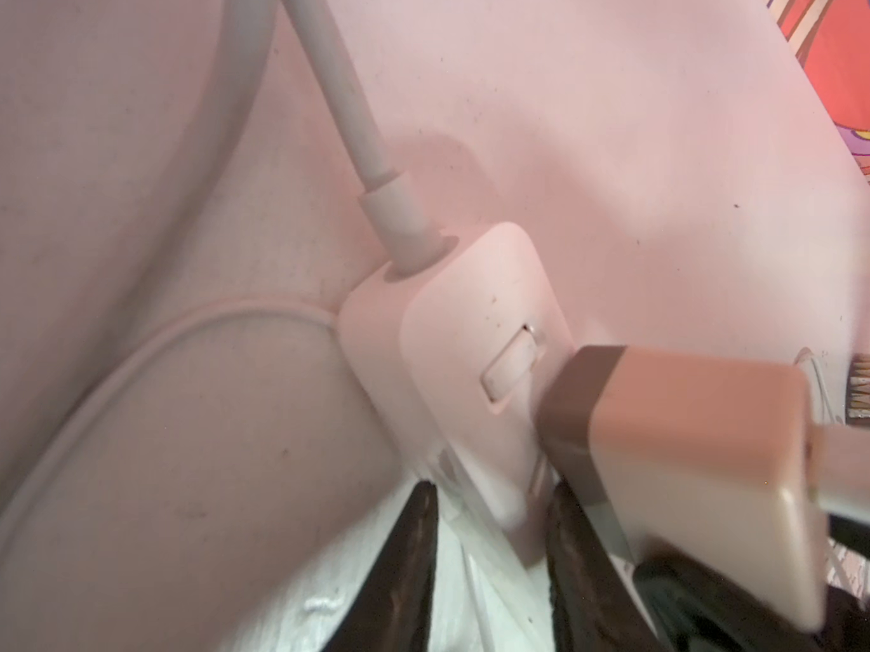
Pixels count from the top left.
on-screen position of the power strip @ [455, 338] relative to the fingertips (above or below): Above.
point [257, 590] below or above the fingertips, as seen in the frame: Below.
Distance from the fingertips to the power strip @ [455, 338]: 3.9 cm.
